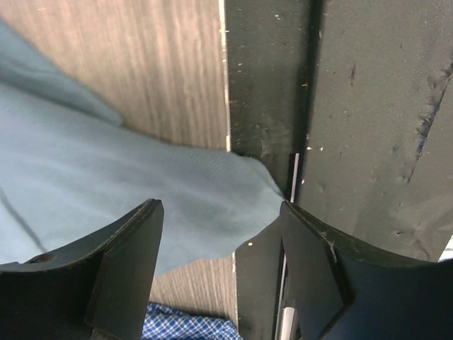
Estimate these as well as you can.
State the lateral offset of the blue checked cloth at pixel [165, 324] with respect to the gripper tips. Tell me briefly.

4.8 centimetres left.

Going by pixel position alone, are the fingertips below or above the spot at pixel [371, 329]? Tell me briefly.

The fingertips appear above the spot at pixel [371, 329] in the photo.

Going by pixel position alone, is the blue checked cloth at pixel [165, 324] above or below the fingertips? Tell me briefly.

In the camera image, the blue checked cloth at pixel [165, 324] is below the fingertips.

